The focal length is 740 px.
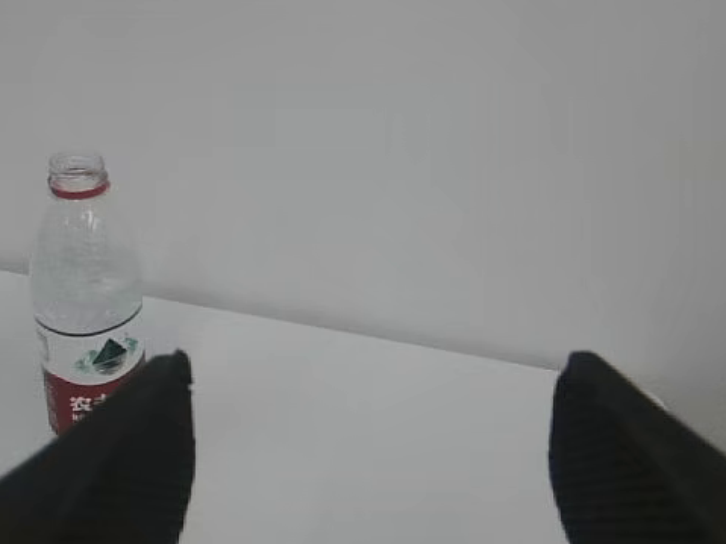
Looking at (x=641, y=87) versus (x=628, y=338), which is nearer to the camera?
(x=641, y=87)

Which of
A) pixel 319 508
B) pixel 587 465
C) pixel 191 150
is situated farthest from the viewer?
pixel 191 150

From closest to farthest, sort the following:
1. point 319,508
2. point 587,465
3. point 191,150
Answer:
point 587,465
point 319,508
point 191,150

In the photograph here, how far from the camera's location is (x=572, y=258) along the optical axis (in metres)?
0.605

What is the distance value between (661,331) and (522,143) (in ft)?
0.690

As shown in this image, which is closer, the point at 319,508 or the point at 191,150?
the point at 319,508

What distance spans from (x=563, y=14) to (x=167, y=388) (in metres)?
0.468

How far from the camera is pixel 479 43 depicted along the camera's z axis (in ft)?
1.705

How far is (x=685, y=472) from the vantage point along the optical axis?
0.084 meters

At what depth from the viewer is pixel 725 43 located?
0.493 metres

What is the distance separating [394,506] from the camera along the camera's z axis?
0.514 m

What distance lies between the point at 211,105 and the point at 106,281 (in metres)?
0.197

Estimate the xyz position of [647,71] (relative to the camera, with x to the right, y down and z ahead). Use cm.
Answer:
(20.0, -14.0, 51.3)

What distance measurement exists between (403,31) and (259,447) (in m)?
0.317

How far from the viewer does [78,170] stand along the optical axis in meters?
0.415

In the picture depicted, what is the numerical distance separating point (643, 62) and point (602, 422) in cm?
47.0

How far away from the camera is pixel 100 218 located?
16.88 inches

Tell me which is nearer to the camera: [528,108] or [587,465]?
[587,465]

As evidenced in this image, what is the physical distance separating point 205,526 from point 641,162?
0.397m

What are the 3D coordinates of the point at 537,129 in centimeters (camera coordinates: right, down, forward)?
(13.0, -10.7, 54.9)

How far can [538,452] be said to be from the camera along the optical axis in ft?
1.859

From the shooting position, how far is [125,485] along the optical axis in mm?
91

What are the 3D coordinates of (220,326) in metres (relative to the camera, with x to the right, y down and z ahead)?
(-0.124, 0.047, 0.655)
